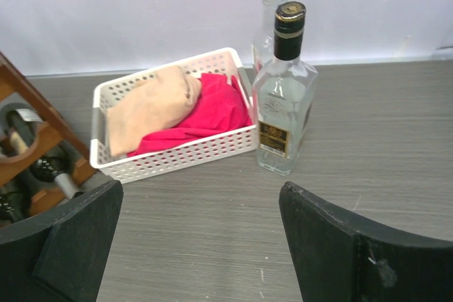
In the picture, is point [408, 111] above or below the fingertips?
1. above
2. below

1

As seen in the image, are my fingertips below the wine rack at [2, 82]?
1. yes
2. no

1

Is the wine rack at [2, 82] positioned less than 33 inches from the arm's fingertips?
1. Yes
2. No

1

